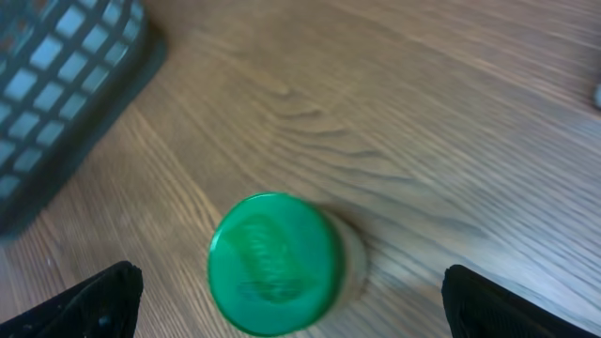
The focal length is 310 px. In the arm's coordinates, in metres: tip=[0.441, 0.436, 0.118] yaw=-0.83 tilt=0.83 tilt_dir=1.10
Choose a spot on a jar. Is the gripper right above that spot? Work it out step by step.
Jar: pixel (286, 268)
Spot straight below the gripper: (328, 278)
Error right in the image: about -0.019 m
Error up in the image: about 0.003 m
Image right, in the arm's axes = (cos(yaw), sin(yaw)) = (cos(-0.83), sin(-0.83)) = (0.675, -0.738)
Image up, in the arm's axes = (-sin(yaw), cos(yaw)) = (0.738, 0.675)
Move = error right * image right + error up * image up = -0.019 * (0.675, -0.738) + 0.003 * (0.738, 0.675) = (-0.011, 0.016) m
Goal = tip + move = (0.441, 0.436) + (-0.011, 0.016) = (0.430, 0.452) m
Length of the move = sqrt((-0.011)^2 + 0.016^2) = 0.019 m
Lined up (within 0.02 m)? 0.019 < 0.02, so yes
